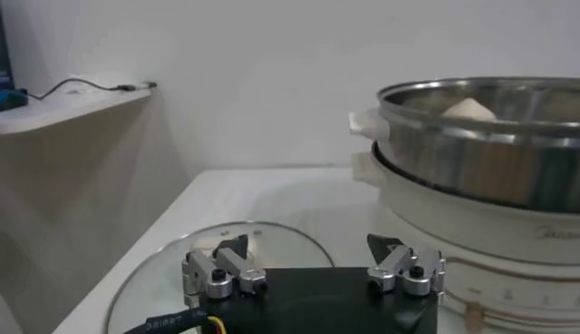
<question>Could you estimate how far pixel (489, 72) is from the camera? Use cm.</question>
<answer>Roughly 61.6 centimeters.</answer>
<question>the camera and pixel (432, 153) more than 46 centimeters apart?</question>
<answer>no</answer>
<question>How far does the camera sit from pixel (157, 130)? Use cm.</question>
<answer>Maybe 72.1 centimeters.</answer>
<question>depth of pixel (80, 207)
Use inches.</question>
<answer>It's about 31.8 inches away.</answer>
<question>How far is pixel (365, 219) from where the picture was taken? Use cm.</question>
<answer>51.1 centimeters from the camera.</answer>
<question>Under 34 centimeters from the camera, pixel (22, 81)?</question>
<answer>no</answer>
